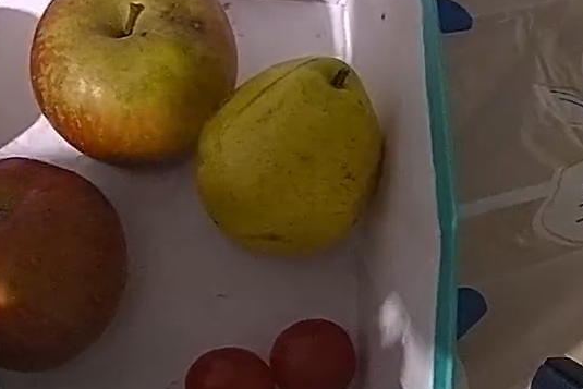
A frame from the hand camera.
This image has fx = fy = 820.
Suppose this photo were printed on window glass so it reads correctly from indoors. Seen from indoors, is the red apple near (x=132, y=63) to the left or right of the pear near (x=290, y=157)?

left

Suppose someone rolled the pear directly at the red apple. Would it head toward the left or right of the photo?

left

